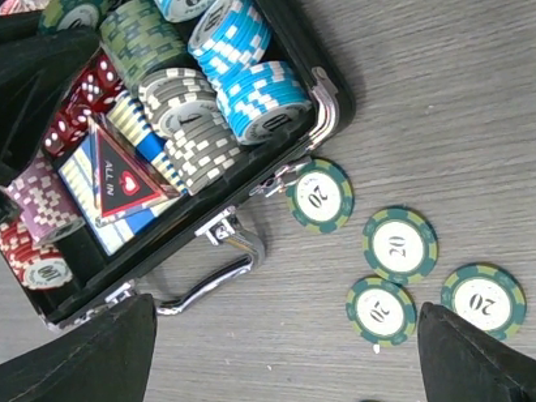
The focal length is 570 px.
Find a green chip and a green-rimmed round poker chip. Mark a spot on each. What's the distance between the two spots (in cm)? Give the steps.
Green chip: at (399, 238), depth ≈ 28.1 cm
Green-rimmed round poker chip: at (320, 195), depth ≈ 29.7 cm
Offset across the image ≈ 4.5 cm
Depth offset = 29.7 - 28.1 = 1.6 cm
Distance = √(offset across the image² + depth offset²) = √(4.5² + 1.6²) = 4.8 cm
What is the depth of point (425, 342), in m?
0.141
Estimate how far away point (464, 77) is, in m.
0.243
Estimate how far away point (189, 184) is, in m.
0.283
